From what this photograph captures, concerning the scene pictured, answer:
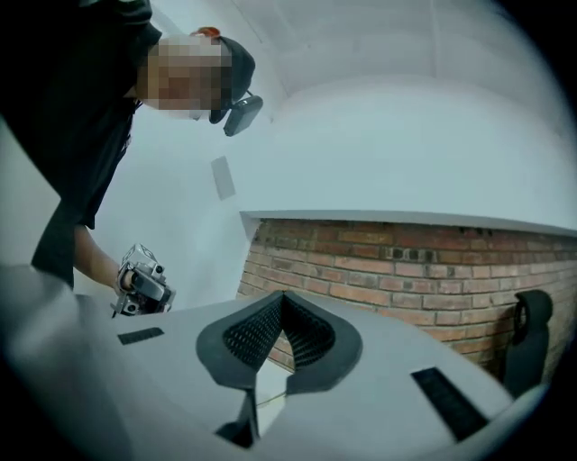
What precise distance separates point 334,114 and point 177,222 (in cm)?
114.7

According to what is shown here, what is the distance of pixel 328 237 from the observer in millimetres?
608

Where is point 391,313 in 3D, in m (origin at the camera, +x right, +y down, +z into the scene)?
(0.378, 0.314, 0.378)

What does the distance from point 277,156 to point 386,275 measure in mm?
840

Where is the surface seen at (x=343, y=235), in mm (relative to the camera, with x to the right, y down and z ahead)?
(249, 35, 580)

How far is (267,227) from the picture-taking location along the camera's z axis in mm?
790

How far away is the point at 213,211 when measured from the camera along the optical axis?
715 mm

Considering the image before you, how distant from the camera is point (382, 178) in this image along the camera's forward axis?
44.6cm

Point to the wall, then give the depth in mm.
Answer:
(406, 261), 426 mm

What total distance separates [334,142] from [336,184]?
29.0 centimetres

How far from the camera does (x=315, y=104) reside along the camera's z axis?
921 mm

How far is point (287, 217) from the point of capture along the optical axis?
2.193 ft

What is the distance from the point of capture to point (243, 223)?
754 mm

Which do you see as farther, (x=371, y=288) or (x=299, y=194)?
(x=299, y=194)

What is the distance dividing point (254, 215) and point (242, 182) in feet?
0.673

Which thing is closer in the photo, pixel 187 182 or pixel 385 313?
pixel 385 313

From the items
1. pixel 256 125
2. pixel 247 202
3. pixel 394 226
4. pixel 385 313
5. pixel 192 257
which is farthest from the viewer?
pixel 256 125

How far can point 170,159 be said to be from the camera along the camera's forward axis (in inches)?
19.73
